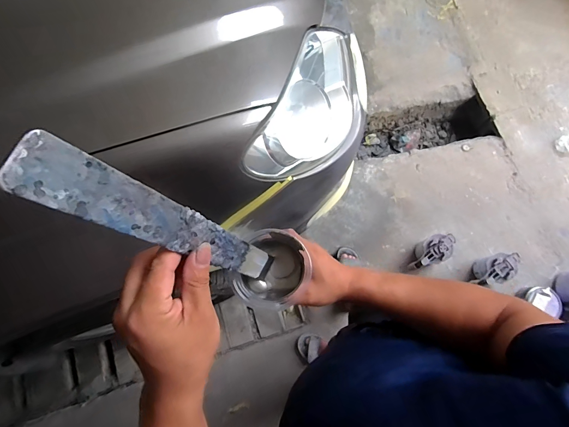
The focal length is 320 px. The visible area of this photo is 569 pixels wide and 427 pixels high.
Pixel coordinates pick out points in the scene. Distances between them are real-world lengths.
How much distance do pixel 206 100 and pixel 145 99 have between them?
15.6cm

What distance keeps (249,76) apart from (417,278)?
730 mm

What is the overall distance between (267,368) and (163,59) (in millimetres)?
1134

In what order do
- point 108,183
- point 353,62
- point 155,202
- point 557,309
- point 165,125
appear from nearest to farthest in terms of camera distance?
1. point 108,183
2. point 155,202
3. point 353,62
4. point 165,125
5. point 557,309

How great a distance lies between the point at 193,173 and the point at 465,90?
133.1 cm

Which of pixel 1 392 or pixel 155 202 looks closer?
pixel 155 202

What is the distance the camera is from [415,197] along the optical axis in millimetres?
1380

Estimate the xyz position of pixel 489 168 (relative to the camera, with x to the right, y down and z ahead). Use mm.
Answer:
(928, -201, 1367)

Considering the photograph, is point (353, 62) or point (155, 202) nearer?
point (155, 202)

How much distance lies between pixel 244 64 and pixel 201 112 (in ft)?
0.61

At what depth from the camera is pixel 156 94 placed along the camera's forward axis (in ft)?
3.01

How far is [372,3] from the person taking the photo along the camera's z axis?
5.184ft

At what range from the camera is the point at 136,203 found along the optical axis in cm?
21.4

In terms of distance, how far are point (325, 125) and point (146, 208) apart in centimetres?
59.7

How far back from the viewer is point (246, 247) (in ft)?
1.11

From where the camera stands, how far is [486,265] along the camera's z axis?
1188 mm

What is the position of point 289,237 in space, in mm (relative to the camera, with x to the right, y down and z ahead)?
(7, 28, 373)

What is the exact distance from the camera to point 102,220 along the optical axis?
198 millimetres

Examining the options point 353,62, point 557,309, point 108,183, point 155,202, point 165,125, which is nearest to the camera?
point 108,183

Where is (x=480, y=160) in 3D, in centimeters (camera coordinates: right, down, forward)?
(89.2, -23.9, 137.6)

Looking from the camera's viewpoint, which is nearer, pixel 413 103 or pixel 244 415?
pixel 244 415

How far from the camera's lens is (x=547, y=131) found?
4.491ft

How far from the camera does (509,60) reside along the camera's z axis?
1.45m
